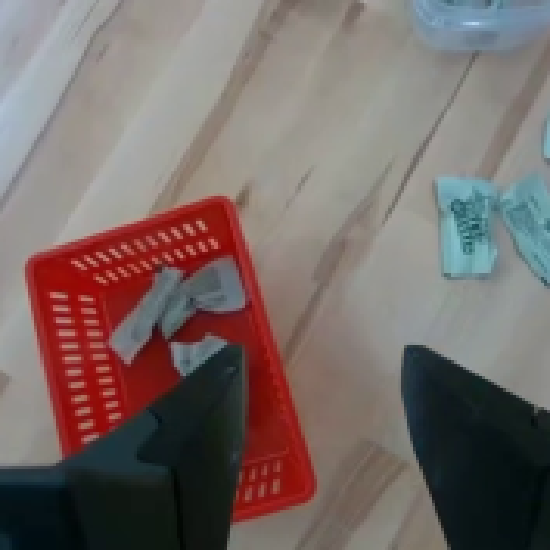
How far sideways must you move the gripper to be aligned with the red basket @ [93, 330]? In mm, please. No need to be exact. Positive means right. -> -119
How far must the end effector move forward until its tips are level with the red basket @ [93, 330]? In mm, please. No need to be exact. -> 163
